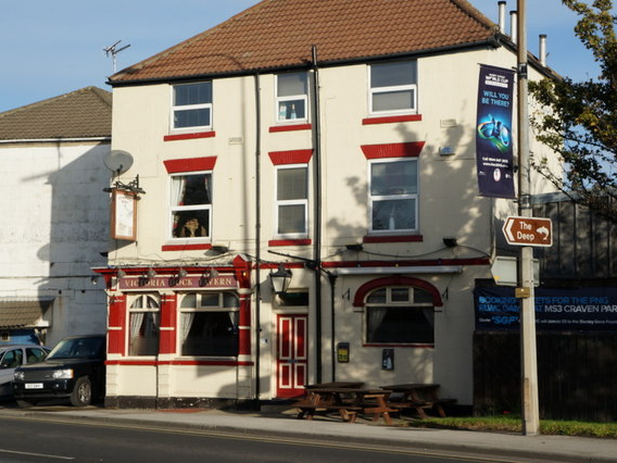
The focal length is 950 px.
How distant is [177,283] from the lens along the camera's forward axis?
2362 cm

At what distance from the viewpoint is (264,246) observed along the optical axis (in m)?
23.1

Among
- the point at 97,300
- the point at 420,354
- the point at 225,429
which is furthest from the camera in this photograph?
the point at 97,300

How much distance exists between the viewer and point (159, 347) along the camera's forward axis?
78.3 ft

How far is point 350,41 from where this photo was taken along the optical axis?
23.1 m

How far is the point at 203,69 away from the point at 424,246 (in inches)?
292

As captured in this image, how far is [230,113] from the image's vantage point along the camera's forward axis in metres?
23.7

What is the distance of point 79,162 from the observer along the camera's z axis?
30.4m

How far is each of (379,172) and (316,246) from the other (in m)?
2.30

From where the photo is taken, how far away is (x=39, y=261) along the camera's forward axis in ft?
100

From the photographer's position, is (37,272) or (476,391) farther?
(37,272)

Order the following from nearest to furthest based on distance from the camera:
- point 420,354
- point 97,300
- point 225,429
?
1. point 225,429
2. point 420,354
3. point 97,300

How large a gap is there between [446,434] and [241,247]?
856 centimetres

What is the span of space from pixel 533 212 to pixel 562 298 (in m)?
2.68

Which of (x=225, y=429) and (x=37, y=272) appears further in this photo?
(x=37, y=272)

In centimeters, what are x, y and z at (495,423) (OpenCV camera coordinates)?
(347, 355, 1749)

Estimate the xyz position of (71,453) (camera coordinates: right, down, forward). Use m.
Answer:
(-3.55, 3.32, 14.15)

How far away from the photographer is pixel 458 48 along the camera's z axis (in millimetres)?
21473

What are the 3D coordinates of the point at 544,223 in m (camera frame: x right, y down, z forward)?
(4.01, -0.14, 16.05)

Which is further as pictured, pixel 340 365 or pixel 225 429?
pixel 340 365

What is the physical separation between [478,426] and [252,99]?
10.2 m

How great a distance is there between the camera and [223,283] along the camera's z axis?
2323 centimetres

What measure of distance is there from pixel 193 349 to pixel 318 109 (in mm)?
6744
